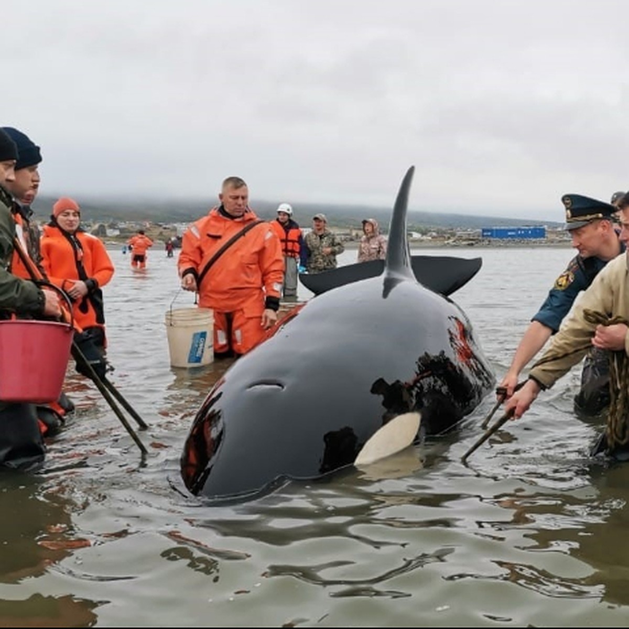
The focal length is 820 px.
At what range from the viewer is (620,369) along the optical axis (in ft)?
18.3

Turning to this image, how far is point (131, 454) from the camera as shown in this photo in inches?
241

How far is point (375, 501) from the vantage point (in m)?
4.80

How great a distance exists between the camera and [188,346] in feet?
33.3

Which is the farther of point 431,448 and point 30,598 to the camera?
point 431,448

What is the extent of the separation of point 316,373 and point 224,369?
16.3 feet

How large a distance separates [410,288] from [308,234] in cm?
1350

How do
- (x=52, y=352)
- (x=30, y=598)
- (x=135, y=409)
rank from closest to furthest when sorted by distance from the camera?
(x=30, y=598) → (x=52, y=352) → (x=135, y=409)

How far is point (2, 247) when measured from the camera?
557cm

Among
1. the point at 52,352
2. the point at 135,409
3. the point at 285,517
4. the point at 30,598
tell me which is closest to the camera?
the point at 30,598

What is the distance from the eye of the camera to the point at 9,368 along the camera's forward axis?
5.30 metres

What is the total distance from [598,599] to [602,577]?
0.87ft

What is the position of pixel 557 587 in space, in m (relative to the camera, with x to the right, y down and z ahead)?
(1.08, 1.21, 3.66)

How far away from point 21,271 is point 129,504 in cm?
317

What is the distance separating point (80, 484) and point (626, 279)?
3.86 metres

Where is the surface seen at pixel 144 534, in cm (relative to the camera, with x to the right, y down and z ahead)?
(-89, 116, 434)

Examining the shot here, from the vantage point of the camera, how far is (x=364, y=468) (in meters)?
5.27

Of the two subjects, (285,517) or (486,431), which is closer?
(285,517)

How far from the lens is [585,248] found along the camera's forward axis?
696 centimetres

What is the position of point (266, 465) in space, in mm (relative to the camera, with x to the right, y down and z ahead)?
(-287, 894, 4871)

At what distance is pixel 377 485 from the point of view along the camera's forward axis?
5.06 meters

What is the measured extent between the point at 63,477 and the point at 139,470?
503 millimetres

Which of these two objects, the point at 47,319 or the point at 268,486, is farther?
the point at 47,319
